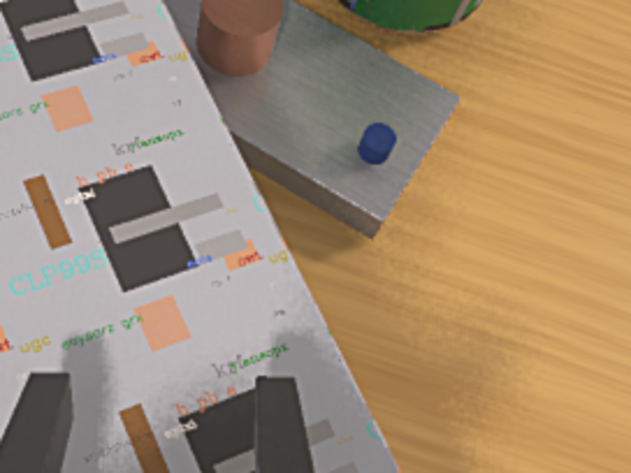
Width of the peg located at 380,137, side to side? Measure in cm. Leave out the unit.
1.0
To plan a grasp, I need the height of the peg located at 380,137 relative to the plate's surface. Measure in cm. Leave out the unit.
0.8
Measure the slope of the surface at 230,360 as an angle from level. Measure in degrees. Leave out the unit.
0
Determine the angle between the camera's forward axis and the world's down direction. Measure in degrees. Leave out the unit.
30
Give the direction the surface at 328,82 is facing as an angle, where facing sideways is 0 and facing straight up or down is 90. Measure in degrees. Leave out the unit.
90
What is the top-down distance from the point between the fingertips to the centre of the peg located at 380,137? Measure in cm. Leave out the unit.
13.4
